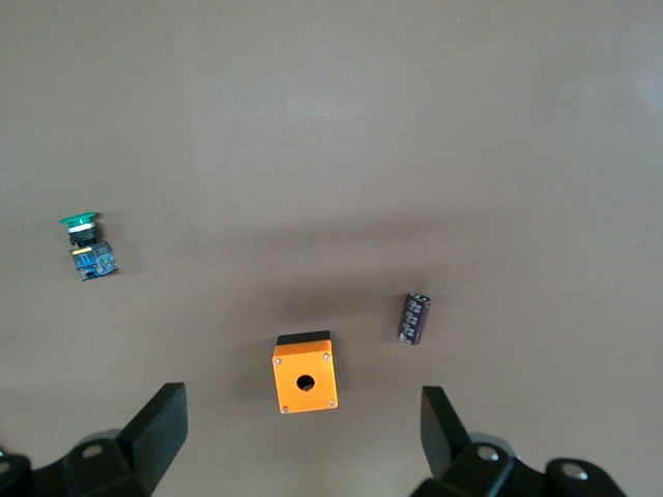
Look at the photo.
- The green-capped button at 85,245 is how far from the camera in cm?
- 47.9 cm
- what is distance of the dark capacitor at 414,317 to the camera
In cm, please.
- 51.7 cm
- What distance is the spot at pixel 247,476 from the camera at in cm?
- 59.0 cm
